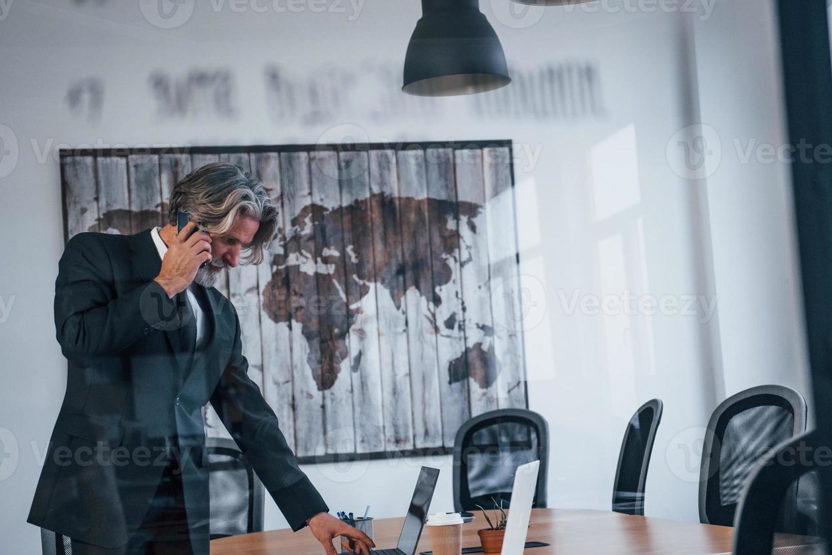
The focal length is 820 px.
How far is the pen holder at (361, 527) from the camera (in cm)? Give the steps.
Endpoints: (361, 516), (362, 554)
Physical size ≈ 10.1 cm
Size in the image = √((362 - 361)² + (554 - 516)²) = 38 px
Distance from the camera = focal length · physical size / size in the image = 820 · 10.1 / 38 = 217.9 cm
